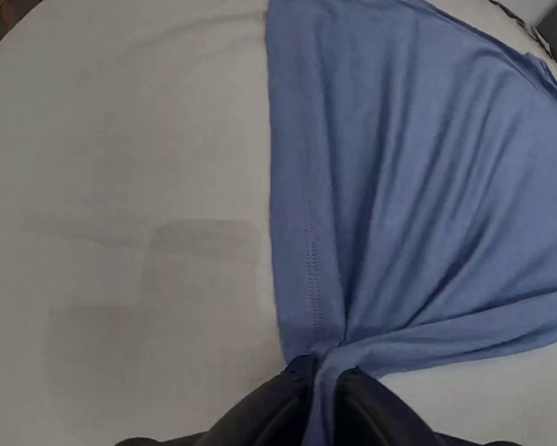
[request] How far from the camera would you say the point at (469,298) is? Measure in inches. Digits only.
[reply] 4.5
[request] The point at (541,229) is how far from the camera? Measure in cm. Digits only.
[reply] 11.9
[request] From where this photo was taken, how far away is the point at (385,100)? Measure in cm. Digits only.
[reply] 14.8
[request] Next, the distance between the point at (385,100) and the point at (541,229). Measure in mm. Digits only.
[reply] 154
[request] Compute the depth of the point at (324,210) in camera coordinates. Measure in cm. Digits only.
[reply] 12.8
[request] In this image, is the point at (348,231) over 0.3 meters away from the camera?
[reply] no
